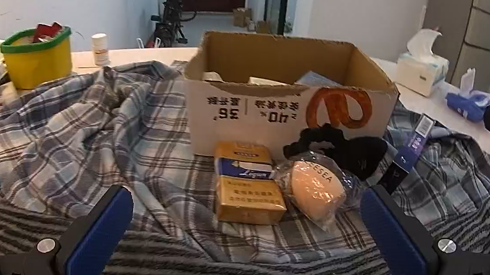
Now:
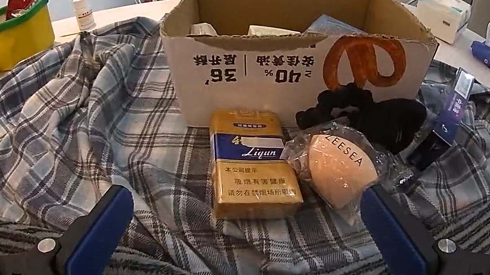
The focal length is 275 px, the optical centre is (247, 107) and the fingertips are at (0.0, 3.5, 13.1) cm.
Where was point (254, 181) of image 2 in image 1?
[249, 193]
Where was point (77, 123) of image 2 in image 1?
[101, 141]
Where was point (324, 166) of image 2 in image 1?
[303, 183]
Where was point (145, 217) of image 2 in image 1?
[161, 215]
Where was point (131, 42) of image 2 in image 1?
[147, 82]
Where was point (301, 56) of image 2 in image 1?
[289, 102]
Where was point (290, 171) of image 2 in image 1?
[276, 188]
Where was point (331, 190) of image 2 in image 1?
[309, 204]
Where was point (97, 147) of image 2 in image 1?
[122, 160]
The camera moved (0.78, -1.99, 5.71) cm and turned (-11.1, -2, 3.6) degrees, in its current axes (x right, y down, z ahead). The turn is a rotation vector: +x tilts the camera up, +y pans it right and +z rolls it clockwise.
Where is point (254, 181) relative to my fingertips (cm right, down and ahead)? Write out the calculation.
In image 1: (249, 193)
Lens distortion: small
With the camera's turn undone = (249, 193) rotated by (11.1, 2, -3.6) degrees = (262, 137)
Shift in y = 137 - 181 = -44 px
Pixels from centre = 137 - 107 = 30 px
Depth = (focal length * move down - pixels from centre * move ahead) / shift = (275 * (-1.99) - 30 * 5.71) / (-44) = (-547.25 - 171.3) / (-44) = -718.55 / (-44) = 16.3 cm
Right of the camera = (x - centre x) * depth / focal length = (254 - 247) * 16.3 / 275 = 0.4 cm
Down from the camera = (y - centre y) * depth / focal length = (181 - 107) * 16.3 / 275 = 4.4 cm
From the fingertips = (right, down, depth) - fingertips = (0.4, 4.4, 16.3) - (0.0, 3.5, 13.1) = (0.4, 0.9, 3.2) cm
Is that point where the fingertips would close? no
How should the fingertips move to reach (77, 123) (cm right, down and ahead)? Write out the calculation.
In image 1: (101, 141)
Lens distortion: too large to triangulate
Depth by eye ≈ 22.0 cm
Right of the camera ≈ -15.8 cm
Down from the camera ≈ 1.4 cm
From the fingertips = (right, down, depth) - fingertips = (-15.8, 1.4, 22.0) - (0.0, 3.5, 13.1) = (-15.8, -2.1, 8.9) cm
Is that point where the fingertips would close? no
